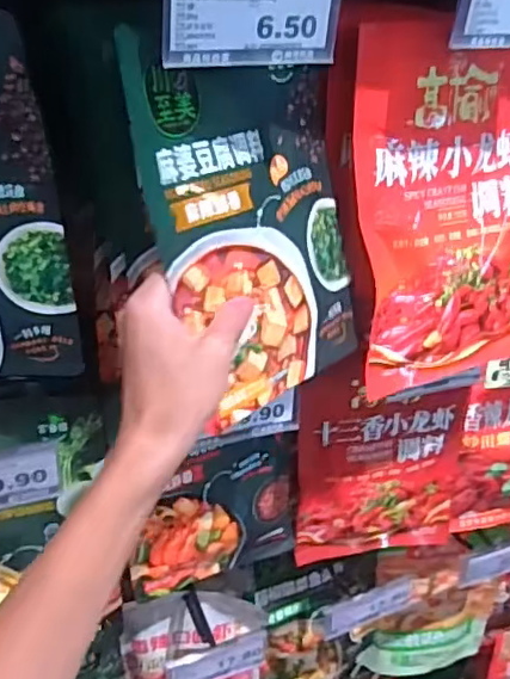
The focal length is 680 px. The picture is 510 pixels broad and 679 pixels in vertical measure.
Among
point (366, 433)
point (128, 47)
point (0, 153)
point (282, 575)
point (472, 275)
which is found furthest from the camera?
point (282, 575)

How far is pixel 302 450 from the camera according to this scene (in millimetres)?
663

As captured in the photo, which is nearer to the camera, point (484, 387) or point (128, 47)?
point (128, 47)

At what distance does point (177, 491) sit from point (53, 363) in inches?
7.70

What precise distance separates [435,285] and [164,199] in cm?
22.9

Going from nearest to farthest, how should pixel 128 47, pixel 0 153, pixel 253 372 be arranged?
pixel 128 47
pixel 0 153
pixel 253 372

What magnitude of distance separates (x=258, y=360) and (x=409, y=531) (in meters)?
0.405

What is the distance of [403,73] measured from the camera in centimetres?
45.4

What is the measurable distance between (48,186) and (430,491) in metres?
0.514

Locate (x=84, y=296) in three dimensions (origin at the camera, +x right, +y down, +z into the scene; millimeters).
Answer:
(-113, -29, 451)

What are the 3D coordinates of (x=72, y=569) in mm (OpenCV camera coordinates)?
(-90, 114, 345)

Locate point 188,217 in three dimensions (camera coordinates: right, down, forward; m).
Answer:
(-0.039, -0.070, 0.391)

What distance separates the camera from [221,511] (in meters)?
0.647

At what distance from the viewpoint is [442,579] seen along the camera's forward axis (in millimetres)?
926

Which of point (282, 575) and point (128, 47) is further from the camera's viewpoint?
point (282, 575)

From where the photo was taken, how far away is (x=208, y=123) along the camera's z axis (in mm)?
402

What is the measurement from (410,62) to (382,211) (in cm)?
10.2

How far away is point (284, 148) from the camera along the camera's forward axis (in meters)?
0.451

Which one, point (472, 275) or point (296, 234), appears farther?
point (472, 275)

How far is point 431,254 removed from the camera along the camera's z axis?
0.501m

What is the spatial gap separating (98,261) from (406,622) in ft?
2.392

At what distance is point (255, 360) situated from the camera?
434 mm

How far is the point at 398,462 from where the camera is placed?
2.275 feet
